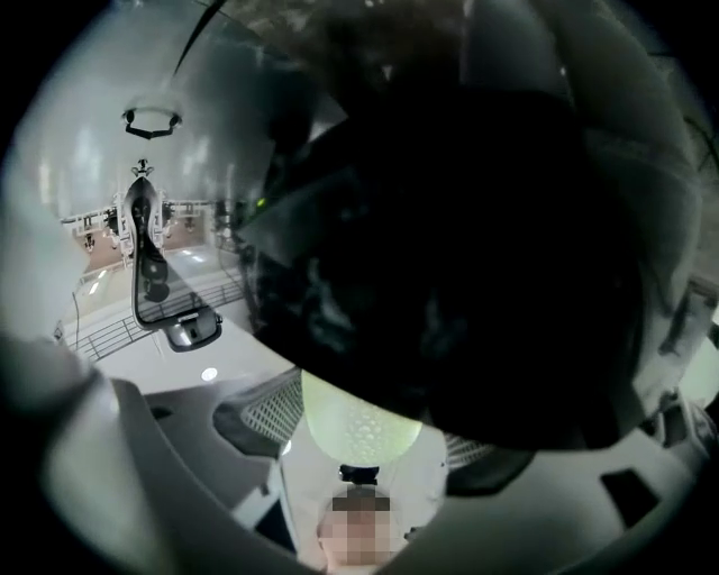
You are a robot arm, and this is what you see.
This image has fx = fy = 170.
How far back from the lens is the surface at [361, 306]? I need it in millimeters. 73
